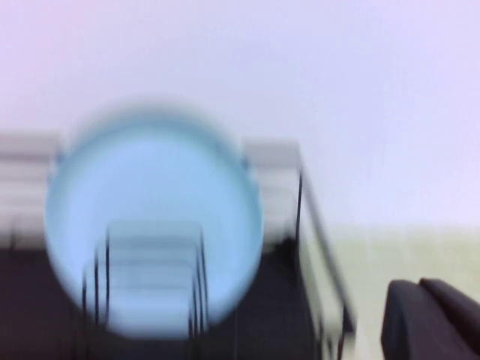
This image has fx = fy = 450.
Question: Width of the light blue plate please.
A. 0.186 metres
B. 0.392 metres
Answer: A

